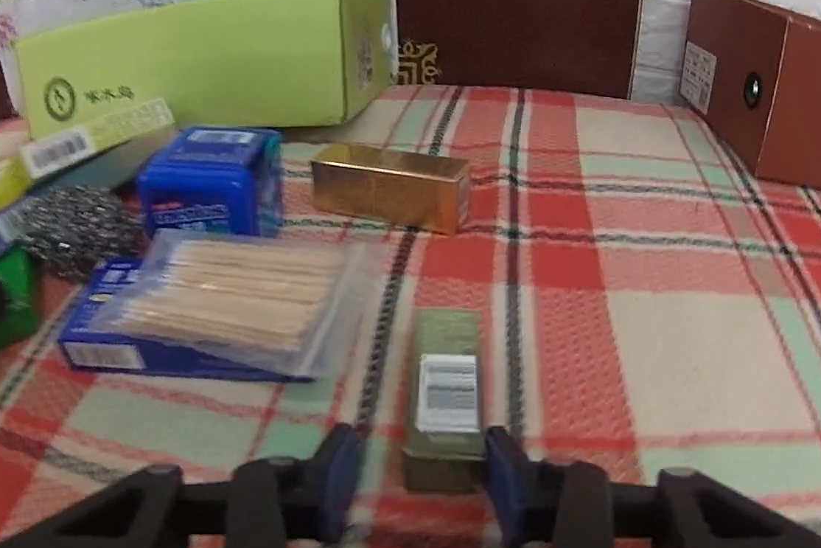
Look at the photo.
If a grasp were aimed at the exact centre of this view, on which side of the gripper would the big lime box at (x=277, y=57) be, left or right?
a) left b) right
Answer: a
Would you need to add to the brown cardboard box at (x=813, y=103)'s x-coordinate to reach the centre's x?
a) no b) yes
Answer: a
